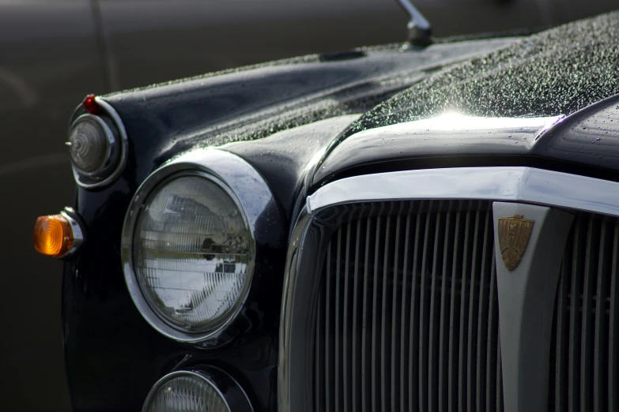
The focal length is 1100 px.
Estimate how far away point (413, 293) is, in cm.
112.7
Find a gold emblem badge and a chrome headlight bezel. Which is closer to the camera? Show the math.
Gold emblem badge: at (514, 239), depth ~ 103.6 cm
Chrome headlight bezel: at (243, 199), depth ~ 122.5 cm
Depths: 103.6 < 122.5
Answer: gold emblem badge
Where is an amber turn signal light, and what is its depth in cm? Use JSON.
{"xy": [53, 235], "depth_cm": 139.3}
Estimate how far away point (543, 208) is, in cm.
102.3
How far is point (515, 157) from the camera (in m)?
1.06
